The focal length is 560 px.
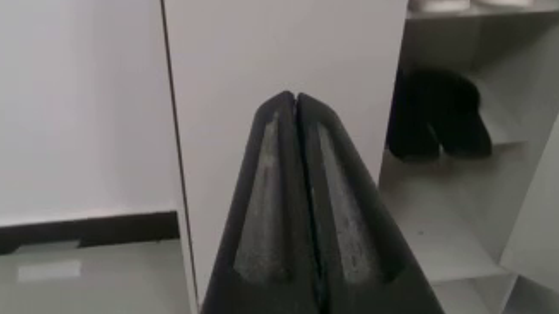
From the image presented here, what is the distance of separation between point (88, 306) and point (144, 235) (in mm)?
167

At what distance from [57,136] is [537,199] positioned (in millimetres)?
760

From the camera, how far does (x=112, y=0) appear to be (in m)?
0.780

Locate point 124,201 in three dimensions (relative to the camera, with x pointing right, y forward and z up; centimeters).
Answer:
(-28.8, 103.0, -8.2)

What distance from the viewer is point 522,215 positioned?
87.8 centimetres

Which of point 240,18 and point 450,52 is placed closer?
point 240,18

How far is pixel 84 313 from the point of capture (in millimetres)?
944

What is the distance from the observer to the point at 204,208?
0.817 metres

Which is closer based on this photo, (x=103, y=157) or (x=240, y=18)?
(x=240, y=18)

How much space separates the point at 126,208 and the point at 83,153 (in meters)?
0.146

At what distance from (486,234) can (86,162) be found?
68.6cm

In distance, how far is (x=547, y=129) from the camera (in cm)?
79.5

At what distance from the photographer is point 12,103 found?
861mm

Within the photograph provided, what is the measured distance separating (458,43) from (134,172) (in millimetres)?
589

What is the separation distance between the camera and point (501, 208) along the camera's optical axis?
0.916 meters

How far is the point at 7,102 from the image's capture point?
0.857 metres

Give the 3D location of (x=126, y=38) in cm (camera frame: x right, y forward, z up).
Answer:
(-23.0, 82.1, 17.7)

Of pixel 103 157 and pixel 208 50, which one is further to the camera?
pixel 103 157

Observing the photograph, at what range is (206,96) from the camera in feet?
2.364

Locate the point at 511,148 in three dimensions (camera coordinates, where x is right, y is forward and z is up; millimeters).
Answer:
(347, 863, 14)

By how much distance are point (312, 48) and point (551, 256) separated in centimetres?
55.1
